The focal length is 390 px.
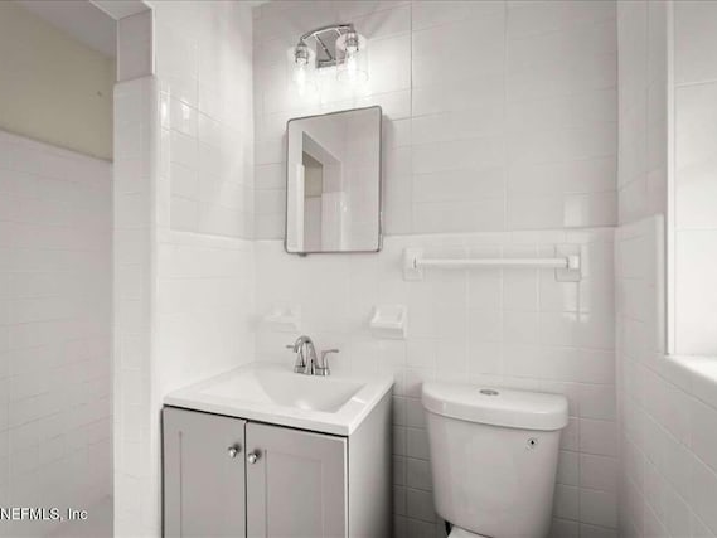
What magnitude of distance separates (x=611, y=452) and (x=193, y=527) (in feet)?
4.45

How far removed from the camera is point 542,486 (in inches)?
46.1

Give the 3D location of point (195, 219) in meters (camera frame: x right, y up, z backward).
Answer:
(-0.59, 0.18, -1.40)

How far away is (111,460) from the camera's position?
207 cm

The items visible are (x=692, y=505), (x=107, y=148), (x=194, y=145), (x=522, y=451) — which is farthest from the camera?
(x=107, y=148)

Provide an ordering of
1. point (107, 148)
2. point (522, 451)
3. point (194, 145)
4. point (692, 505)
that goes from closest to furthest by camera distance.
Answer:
point (692, 505), point (522, 451), point (194, 145), point (107, 148)

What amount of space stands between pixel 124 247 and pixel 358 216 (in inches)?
32.5

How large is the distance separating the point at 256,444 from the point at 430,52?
58.7 inches

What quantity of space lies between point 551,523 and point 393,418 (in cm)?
61

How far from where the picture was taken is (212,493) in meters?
1.18

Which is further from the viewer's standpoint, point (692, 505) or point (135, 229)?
point (135, 229)

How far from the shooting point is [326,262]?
63.0 inches

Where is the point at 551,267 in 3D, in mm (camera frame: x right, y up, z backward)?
(646, 4, -1314)

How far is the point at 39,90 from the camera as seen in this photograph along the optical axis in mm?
1742

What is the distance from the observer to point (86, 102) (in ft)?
6.43

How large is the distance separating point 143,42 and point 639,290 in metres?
1.66

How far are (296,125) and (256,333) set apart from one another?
2.99 ft

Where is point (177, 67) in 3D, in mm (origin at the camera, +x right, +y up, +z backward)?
(-624, 693, -1323)

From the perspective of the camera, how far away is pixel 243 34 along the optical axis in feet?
5.51

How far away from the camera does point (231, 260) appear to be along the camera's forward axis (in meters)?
1.58

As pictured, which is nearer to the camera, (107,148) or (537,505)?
(537,505)

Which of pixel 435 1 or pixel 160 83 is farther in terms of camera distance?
pixel 435 1

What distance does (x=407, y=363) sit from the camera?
1485mm
